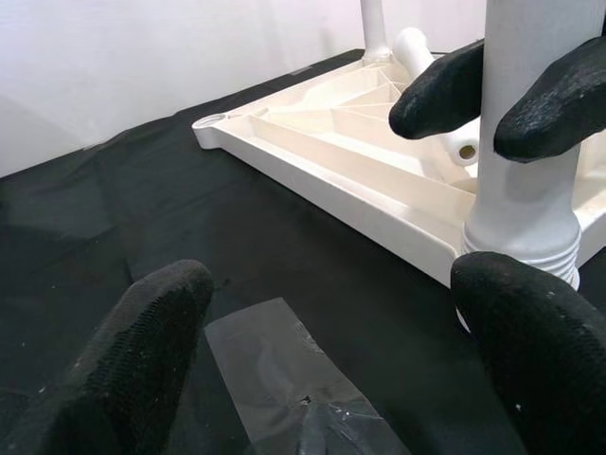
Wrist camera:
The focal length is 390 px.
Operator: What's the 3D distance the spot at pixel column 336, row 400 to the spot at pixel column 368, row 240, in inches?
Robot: 5.1 in.
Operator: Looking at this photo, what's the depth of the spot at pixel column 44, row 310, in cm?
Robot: 30.4 cm.
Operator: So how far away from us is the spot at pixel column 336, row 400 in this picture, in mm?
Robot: 187 mm.
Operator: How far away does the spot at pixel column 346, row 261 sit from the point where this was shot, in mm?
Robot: 273 mm.
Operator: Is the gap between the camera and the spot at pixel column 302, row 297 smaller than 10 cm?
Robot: Nope.
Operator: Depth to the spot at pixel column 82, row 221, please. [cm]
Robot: 43.5 cm.
